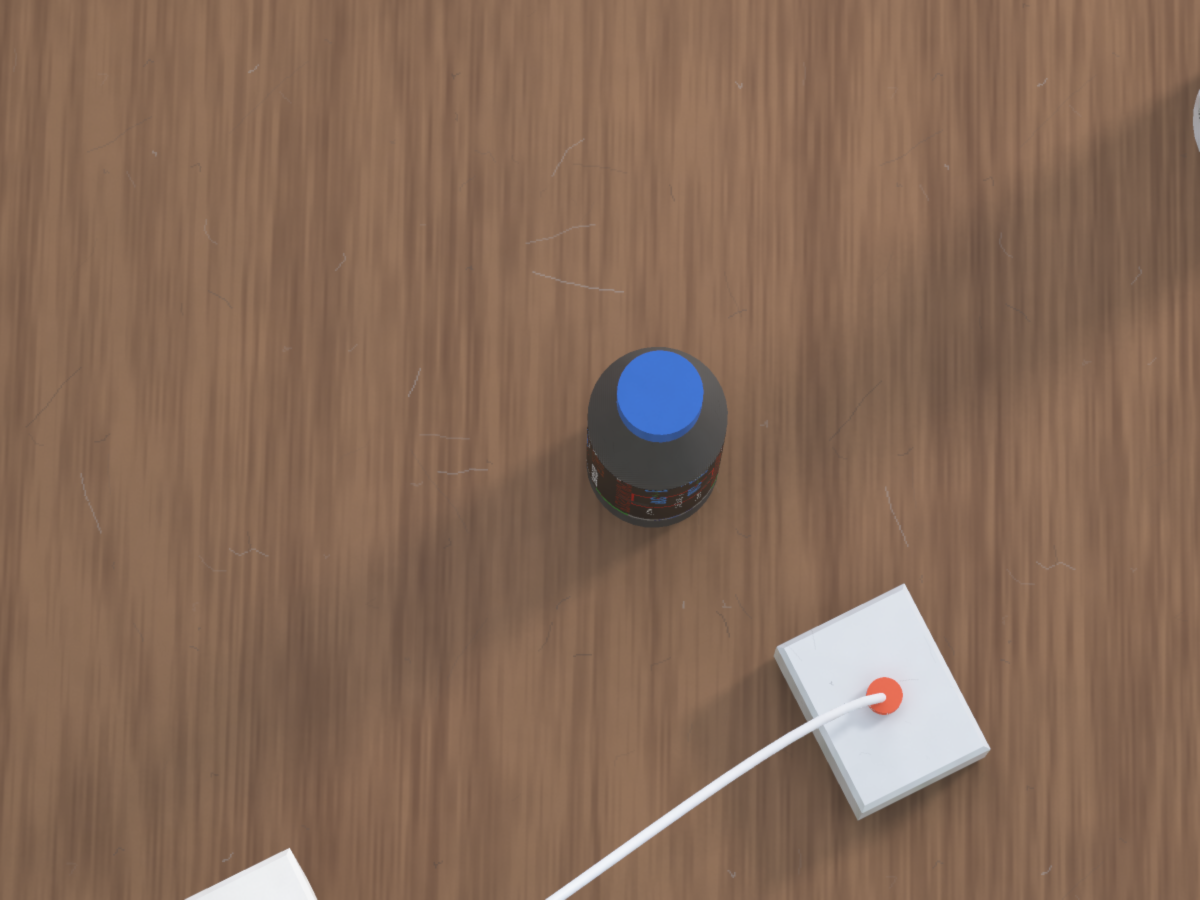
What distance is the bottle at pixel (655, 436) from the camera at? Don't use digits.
one hundred forty-eight centimetres
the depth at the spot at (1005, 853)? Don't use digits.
one hundred fifty-eight centimetres
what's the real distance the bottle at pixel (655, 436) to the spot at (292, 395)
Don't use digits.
eighteen centimetres
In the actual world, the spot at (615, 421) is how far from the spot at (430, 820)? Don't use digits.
eighteen centimetres
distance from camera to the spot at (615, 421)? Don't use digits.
one hundred fifty centimetres
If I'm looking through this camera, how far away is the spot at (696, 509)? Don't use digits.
one hundred sixty centimetres
